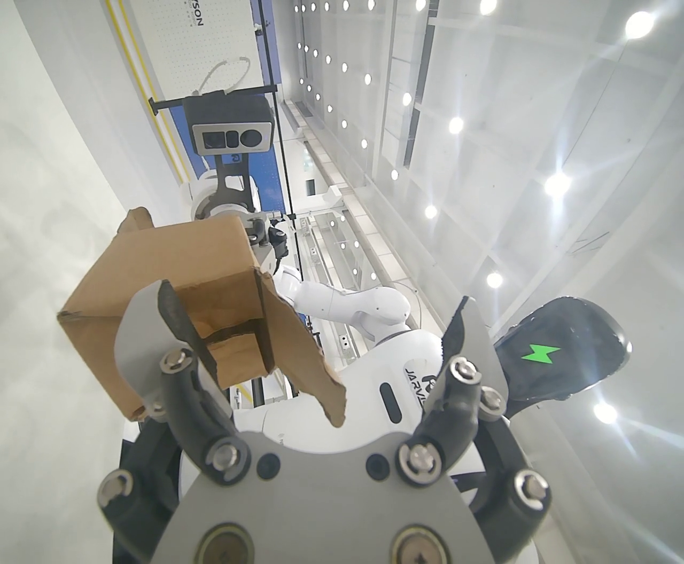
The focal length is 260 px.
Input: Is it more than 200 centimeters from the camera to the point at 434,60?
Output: yep
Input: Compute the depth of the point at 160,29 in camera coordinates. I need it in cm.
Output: 189.1 centimeters
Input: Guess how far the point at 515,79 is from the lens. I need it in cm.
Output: 301.8 centimeters
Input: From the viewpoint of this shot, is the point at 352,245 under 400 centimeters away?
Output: nope
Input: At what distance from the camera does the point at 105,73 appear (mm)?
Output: 1619 millimeters
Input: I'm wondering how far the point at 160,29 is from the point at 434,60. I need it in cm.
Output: 400.4 centimeters
